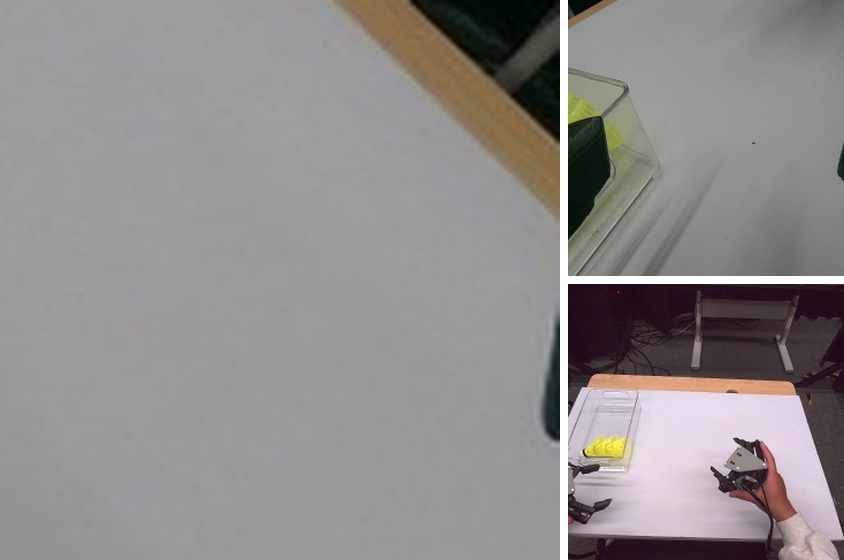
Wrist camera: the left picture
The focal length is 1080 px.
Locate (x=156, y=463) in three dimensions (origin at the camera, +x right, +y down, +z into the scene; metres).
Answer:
(-0.028, 0.041, 0.247)

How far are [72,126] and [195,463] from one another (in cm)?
10.2

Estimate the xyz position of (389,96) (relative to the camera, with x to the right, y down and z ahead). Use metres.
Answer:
(0.038, -0.068, 0.414)

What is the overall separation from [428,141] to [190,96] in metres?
0.105

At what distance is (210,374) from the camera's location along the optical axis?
273 millimetres

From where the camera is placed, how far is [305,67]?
0.392m

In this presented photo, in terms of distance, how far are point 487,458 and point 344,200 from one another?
8.7 cm

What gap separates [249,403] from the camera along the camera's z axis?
27.6cm

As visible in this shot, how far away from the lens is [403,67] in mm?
438

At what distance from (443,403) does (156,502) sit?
0.110 m

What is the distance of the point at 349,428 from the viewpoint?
29.4 cm

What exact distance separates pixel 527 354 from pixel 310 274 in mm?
80

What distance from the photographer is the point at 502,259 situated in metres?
0.390

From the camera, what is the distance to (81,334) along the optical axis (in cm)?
25.4

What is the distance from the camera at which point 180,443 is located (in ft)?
0.836

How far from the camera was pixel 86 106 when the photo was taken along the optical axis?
0.306 metres

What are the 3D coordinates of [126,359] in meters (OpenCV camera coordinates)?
(-0.037, 0.019, 0.258)

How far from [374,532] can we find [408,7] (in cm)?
26.4
